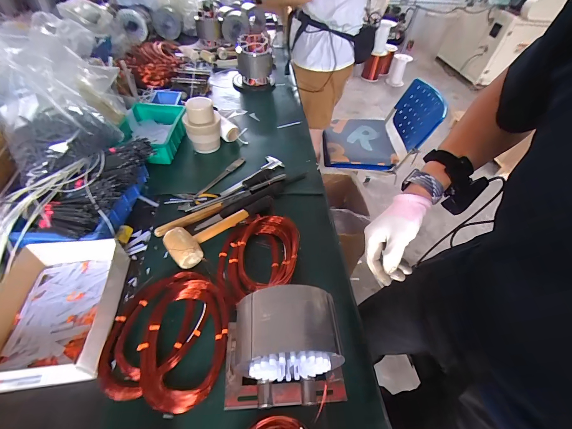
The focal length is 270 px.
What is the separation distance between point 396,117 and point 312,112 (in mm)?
659

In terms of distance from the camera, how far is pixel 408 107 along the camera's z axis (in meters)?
1.689

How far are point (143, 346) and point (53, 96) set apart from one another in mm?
614

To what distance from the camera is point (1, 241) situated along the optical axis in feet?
1.758

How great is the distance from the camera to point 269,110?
1231 millimetres

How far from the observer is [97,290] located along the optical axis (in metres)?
0.561

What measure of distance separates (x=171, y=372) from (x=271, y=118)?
1038 mm

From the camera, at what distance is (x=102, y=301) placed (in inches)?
21.19

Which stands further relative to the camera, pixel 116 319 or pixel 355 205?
pixel 355 205

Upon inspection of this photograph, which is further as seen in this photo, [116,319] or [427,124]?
[427,124]

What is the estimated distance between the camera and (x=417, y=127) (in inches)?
63.17

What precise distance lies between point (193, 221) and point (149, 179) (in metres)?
0.244

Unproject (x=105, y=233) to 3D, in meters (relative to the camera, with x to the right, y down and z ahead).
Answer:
(-0.392, 0.040, 0.584)

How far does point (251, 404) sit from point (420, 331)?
14.15 inches

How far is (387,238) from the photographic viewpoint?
0.412m

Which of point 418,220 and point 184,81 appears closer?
point 418,220

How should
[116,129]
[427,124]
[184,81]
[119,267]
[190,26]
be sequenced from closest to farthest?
[119,267] < [116,129] < [184,81] < [427,124] < [190,26]

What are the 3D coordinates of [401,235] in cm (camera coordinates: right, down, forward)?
(17.4, 3.2, 40.4)

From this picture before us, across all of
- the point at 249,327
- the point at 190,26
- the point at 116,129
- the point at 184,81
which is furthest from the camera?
the point at 190,26

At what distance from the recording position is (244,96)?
127.0 centimetres

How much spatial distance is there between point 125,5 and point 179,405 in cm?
224.2

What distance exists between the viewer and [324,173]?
1455 mm

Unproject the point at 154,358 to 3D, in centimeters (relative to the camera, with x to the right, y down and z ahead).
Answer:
(-23.4, 25.6, 47.9)
